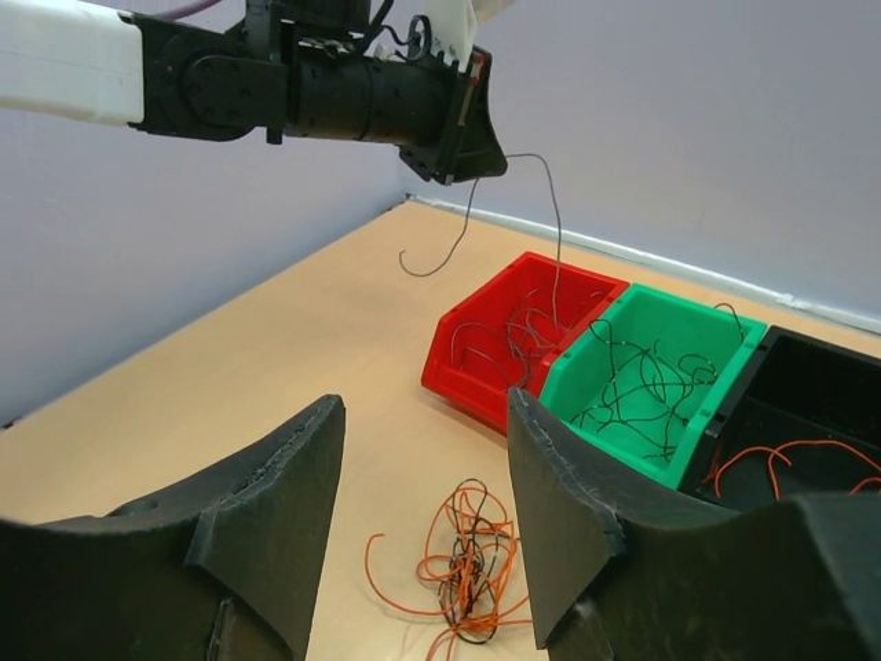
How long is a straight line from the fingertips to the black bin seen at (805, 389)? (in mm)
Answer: 418mm
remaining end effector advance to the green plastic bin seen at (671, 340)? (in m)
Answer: 0.235m
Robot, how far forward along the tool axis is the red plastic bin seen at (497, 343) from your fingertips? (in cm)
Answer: 27.2cm
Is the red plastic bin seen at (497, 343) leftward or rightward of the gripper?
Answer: right
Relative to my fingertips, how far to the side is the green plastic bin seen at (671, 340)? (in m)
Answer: right: 0.217m
